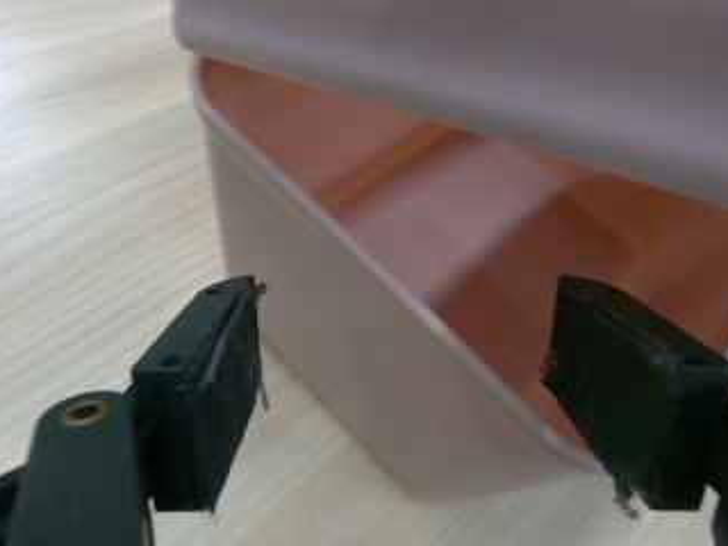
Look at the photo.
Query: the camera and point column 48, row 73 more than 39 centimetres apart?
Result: nope
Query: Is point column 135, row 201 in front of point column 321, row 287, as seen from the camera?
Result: nope
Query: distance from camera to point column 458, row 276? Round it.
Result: 26 centimetres
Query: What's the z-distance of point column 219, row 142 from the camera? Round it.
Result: 13 centimetres
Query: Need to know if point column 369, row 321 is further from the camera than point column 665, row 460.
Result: yep
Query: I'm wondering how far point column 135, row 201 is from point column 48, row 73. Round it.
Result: 11 centimetres
